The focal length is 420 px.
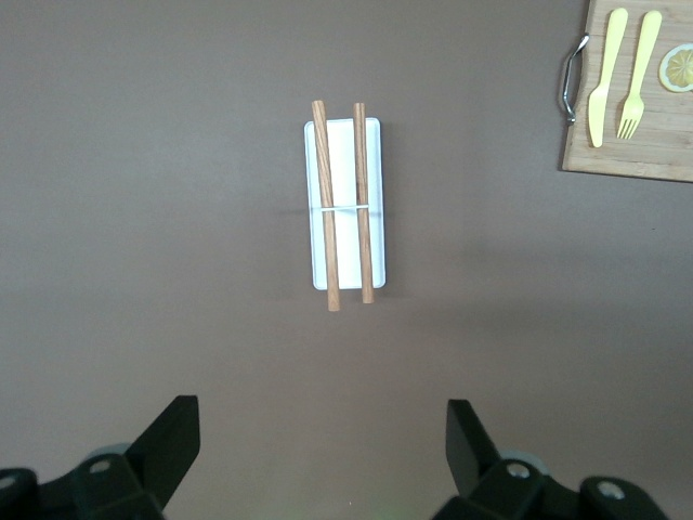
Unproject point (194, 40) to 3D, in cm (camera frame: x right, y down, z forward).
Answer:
(-21.7, -31.3, 58.1)

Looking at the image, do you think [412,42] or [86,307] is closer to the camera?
[412,42]

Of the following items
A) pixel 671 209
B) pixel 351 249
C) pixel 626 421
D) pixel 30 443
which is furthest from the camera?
pixel 30 443

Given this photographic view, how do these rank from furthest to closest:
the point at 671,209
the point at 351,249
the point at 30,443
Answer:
the point at 30,443
the point at 671,209
the point at 351,249

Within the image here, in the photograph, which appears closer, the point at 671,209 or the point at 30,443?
the point at 671,209

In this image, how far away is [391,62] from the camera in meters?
0.58

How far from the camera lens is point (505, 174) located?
1.946 ft

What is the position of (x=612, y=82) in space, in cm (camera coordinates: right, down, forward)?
(35.0, -24.3, 55.5)

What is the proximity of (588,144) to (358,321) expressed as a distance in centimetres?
40.5

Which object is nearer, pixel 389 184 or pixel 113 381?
pixel 389 184

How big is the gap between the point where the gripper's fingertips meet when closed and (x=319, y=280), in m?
0.44

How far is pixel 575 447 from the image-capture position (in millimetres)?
651

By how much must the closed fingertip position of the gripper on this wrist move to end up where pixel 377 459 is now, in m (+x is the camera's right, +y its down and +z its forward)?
(0.054, 0.249, 0.502)

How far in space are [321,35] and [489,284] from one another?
426 millimetres

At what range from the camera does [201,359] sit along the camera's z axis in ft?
2.14

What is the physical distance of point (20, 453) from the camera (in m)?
0.69

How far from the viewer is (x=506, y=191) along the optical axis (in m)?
0.60

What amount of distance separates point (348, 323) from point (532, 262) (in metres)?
0.28

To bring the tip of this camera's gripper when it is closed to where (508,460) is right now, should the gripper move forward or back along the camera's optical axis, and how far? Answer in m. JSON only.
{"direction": "back", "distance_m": 0.054}

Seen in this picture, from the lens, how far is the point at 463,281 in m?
0.62

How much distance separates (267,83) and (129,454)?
1.849 ft

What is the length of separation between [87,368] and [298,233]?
0.40 metres

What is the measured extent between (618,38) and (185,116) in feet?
1.96

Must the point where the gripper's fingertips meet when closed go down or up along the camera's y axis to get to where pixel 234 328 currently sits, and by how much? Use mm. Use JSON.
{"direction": "down", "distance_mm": 36}

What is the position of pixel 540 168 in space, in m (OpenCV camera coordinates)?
(0.270, -0.136, 0.590)

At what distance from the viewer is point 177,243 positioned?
62.6 cm

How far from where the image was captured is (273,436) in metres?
0.67
